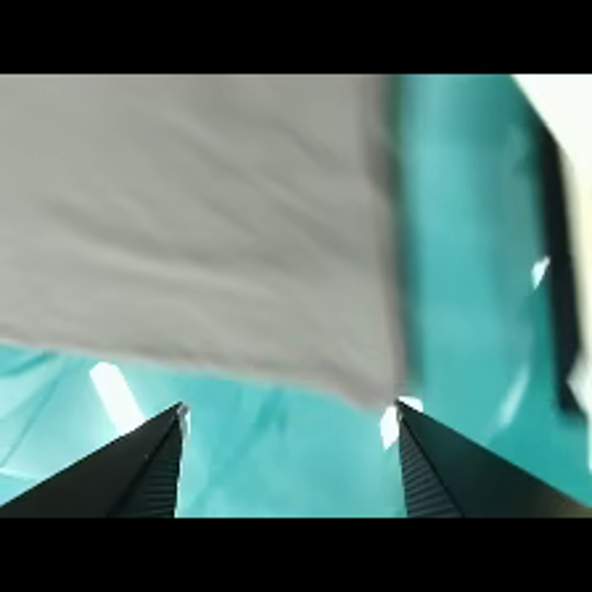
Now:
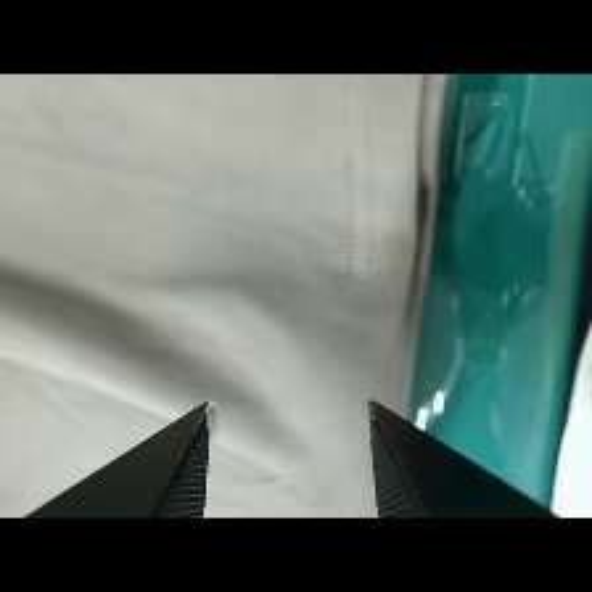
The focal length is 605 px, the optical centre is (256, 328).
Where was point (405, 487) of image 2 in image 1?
on the gripper
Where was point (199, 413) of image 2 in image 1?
on the gripper
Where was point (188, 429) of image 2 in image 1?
on the gripper
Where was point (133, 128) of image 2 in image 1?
out of view
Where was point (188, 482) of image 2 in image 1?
on the gripper
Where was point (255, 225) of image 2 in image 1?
out of view
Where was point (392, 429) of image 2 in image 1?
on the gripper
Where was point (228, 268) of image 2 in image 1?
out of view
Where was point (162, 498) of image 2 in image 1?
on the gripper
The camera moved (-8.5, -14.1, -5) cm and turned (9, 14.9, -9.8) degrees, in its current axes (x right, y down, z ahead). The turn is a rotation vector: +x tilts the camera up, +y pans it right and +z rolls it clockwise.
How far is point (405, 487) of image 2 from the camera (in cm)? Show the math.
Match in image 1: it moves with the camera, so can't triangulate
Estimated depth: about 14.5 cm
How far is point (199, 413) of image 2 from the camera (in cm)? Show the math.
Match in image 1: it moves with the camera, so can't triangulate
Estimated depth: about 15.5 cm
